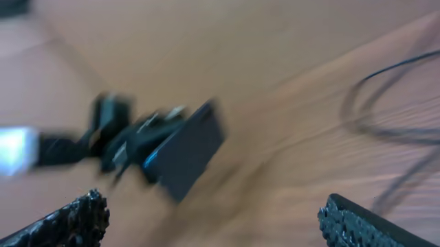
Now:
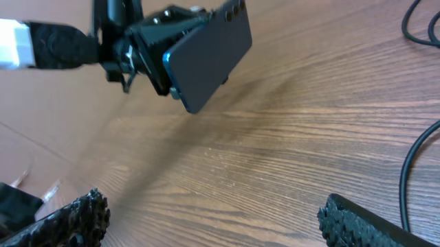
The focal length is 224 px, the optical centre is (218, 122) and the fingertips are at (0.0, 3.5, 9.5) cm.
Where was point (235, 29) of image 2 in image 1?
[208, 129]
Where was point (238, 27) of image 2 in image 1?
[210, 127]
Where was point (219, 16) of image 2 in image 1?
[192, 121]
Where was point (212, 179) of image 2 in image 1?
out of view
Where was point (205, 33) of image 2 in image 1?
[183, 134]
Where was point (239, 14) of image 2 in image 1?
[210, 118]
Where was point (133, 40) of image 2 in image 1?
[121, 143]
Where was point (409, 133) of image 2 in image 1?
[369, 205]
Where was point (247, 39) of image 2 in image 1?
[218, 136]
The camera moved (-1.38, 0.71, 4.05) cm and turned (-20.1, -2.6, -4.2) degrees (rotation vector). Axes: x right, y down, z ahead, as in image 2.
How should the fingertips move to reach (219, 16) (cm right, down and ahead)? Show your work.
Same point in image 1: (192, 121)
Lens distortion: small, but the point shifts too little to triangulate reliably
Depth by eye: about 24.7 cm
Right of the camera: about 0.2 cm
Down from the camera: about -11.9 cm
From the fingertips = (right, down, depth) - fingertips = (0.2, -11.9, 24.7) - (0.0, 3.5, 9.5) = (0.2, -15.4, 15.2) cm
If I closed now, would that point be between the fingertips? no
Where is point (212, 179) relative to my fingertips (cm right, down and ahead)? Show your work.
Same point in image 1: out of view, so can't triangulate
Depth by eye: about 34.0 cm
Right of the camera = (x - centre x) * depth / focal length = (212 - 218) * 34.0 / 224 = -0.9 cm
Down from the camera = (y - centre y) * depth / focal length = (179 - 122) * 34.0 / 224 = 8.7 cm
From the fingertips = (right, down, depth) - fingertips = (-0.9, 8.7, 34.0) - (0.0, 3.5, 9.5) = (-0.9, 5.2, 24.5) cm
If I closed now, would that point be between the fingertips? no
